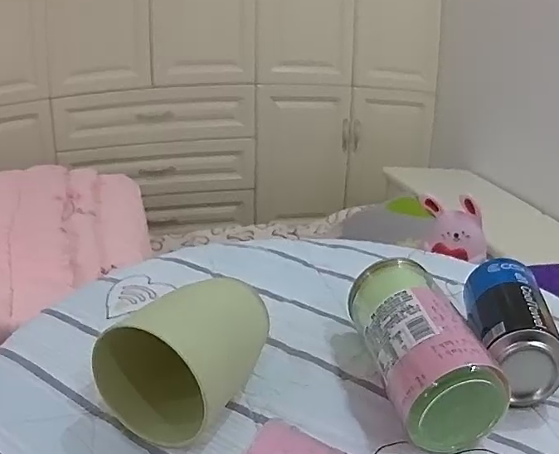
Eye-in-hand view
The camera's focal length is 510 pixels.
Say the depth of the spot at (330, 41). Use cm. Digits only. 196.1
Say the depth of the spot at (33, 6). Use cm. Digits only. 163.3
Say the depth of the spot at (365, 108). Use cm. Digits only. 209.4
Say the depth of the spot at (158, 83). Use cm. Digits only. 186.5
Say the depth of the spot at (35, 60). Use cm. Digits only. 171.1
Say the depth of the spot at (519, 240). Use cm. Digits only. 126.7
